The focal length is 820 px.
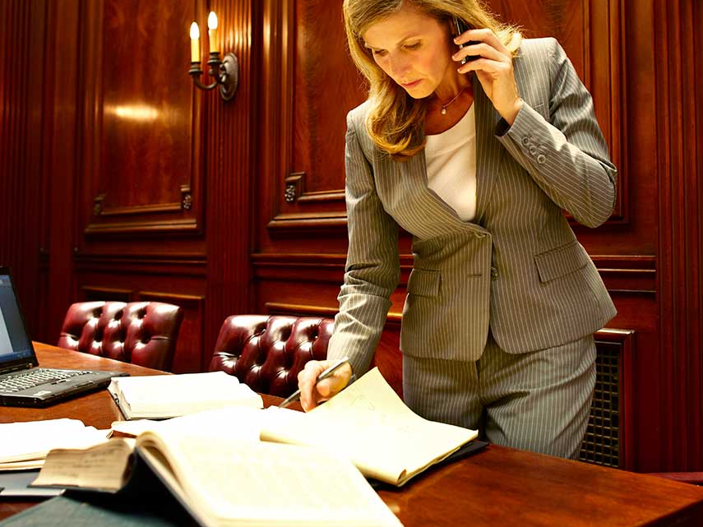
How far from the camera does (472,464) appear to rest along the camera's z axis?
111 cm

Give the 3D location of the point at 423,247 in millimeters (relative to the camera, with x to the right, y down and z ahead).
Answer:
(135, -32, 1528)

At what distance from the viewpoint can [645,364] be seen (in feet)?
7.71

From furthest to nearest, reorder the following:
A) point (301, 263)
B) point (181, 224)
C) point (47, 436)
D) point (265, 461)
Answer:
point (181, 224), point (301, 263), point (47, 436), point (265, 461)

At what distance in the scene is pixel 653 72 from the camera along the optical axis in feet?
7.55

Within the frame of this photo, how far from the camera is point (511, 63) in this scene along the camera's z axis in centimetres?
131

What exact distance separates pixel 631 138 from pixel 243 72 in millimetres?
2017

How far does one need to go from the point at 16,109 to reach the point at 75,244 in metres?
1.23

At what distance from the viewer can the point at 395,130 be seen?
146cm

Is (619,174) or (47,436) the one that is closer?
(47,436)

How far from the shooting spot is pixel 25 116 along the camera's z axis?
5.72 metres

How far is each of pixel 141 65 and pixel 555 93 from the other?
368 cm

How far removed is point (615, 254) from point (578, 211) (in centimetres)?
114

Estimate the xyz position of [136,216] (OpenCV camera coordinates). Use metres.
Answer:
(-1.22, -0.27, 4.66)

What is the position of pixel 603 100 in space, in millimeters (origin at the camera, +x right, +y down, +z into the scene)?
(759, -490, 2424)

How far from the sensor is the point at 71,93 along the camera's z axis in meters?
5.26

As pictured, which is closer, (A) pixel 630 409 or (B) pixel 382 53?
(B) pixel 382 53

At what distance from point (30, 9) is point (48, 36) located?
322mm

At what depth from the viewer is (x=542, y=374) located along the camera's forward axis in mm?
1393

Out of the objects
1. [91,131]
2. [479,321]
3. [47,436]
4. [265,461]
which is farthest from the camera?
[91,131]

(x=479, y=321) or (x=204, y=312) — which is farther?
(x=204, y=312)

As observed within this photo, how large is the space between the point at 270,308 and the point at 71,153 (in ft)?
7.52

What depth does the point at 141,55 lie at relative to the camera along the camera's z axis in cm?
467
